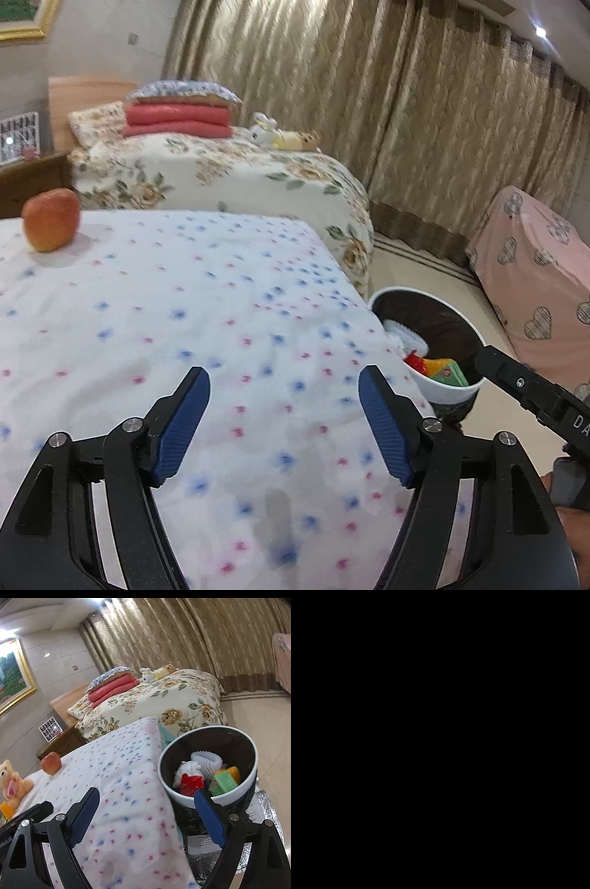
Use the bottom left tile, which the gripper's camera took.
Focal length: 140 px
Prompt: When you look at this photo, can you tell me which of the two, the spot at pixel column 189, row 757 or the spot at pixel column 196, row 657, is positioned farther away from the camera that took it? Answer in JSON.
Response: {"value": "spot at pixel column 196, row 657"}

Prompt: Work out how far the spot at pixel column 248, row 705 is from the camera's viewpoint. [inches] Answer in JSON.
Response: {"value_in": 46.1}

Prompt: Find the distance between the spot at pixel column 128, row 827 and the camera. [inches] Answer in JSON.
Response: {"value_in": 6.3}

Prompt: Depth-wise, the spot at pixel column 57, row 708 or the spot at pixel column 104, row 829: which comes first? Answer in JSON.
Response: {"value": "spot at pixel column 104, row 829"}

Prompt: How far is the spot at pixel column 88, row 775 from me, looking through this camera, in inches? Answer in JSON.
Response: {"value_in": 12.6}

Prompt: How long would a straight line from the spot at pixel column 57, row 708 to the spot at pixel column 88, row 775 be, in inches? Answer in JSON.
Response: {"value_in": 64.7}

Prompt: Not the pixel distance, the real one: how far is the spot at pixel column 196, row 657 from the spot at pixel column 104, row 829, in inches? Answer in JSON.
Response: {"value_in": 79.2}

